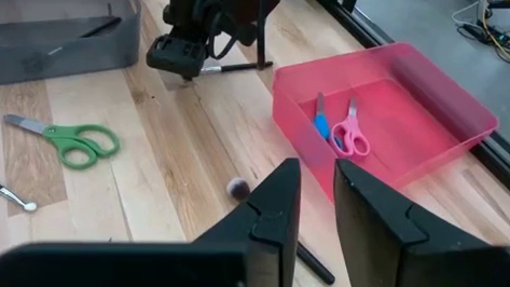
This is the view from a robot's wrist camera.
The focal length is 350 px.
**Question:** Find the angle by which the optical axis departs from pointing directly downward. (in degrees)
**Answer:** Approximately 39 deg.

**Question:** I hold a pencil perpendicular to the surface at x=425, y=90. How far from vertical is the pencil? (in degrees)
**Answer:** Approximately 82 deg.

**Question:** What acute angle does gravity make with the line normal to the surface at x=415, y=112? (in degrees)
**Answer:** Approximately 3 deg.

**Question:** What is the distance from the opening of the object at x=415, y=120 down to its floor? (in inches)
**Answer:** Approximately 2.5 inches.

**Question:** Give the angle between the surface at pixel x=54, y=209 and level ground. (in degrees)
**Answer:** Approximately 0 deg.

